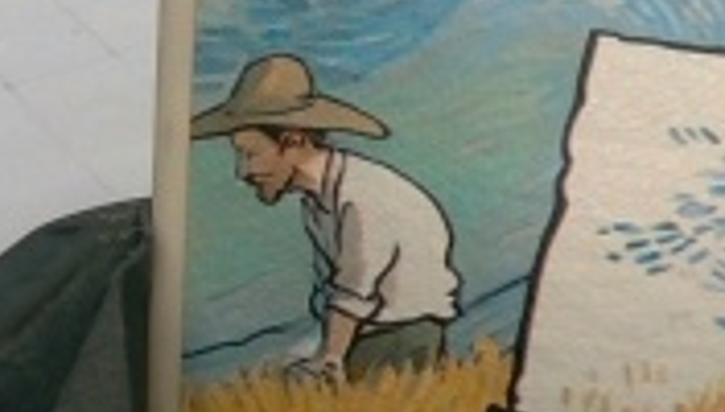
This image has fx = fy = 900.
please estimate depth for the case at <549, 224>
Answer:
~81 millimetres
Let me know the depth of pixel <624, 67>.
Answer:
~86 millimetres
In terms of distance to the camera, which is greater: pixel <685, 113> or pixel <105, 43>?
Answer:
Pixel <105, 43>
Does pixel <644, 368> lie beyond 40 millimetres of the camera?
Answer:
Yes
Could you estimate how far pixel <113, 191> is from the camera?
Answer:
~234 millimetres
